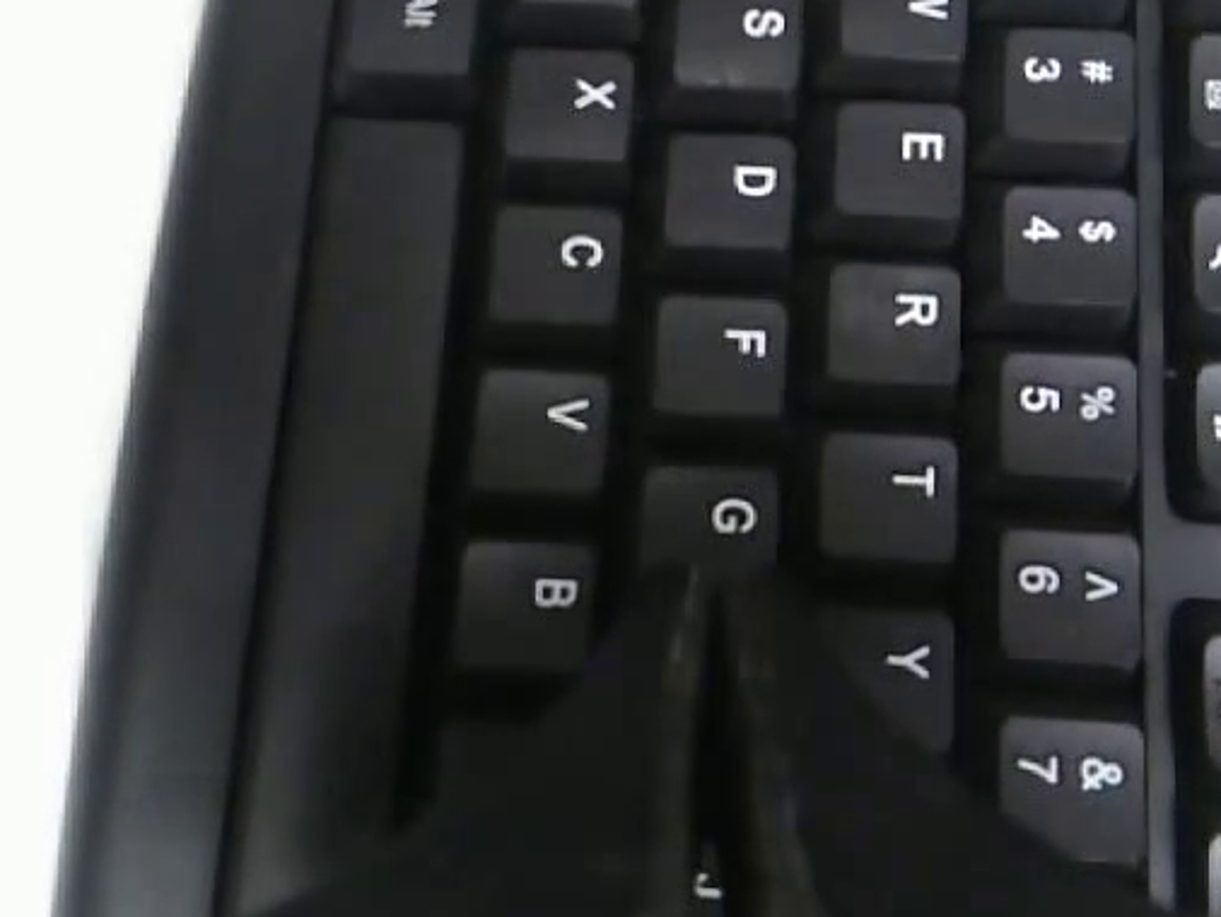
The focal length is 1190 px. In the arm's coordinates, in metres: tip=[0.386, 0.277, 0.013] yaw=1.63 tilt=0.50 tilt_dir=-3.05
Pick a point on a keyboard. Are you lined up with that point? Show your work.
Keyboard: at (889, 223)
Where the gripper would land: (713, 706)
Error right in the image ~ 0.019 m
Error up in the image ~ 0.053 m
Image right, in the arm's axes = (cos(yaw), sin(yaw)) = (cos(1.63), sin(1.63)) = (-0.059, 0.998)
Image up, in the arm's axes = (-sin(yaw), cos(yaw)) = (-0.998, -0.059)
Move = error right * image right + error up * image up = 0.019 * (-0.059, 0.998) + 0.053 * (-0.998, -0.059) = (-0.054, 0.016) m
Goal = tip + move = (0.386, 0.277) + (-0.054, 0.016) = (0.332, 0.293) m
Distance to move = sqrt((-0.054)**2 + 0.016**2) = 0.056 m
Lined up (within 0.02 m)? 0.056 >= 0.02, so no
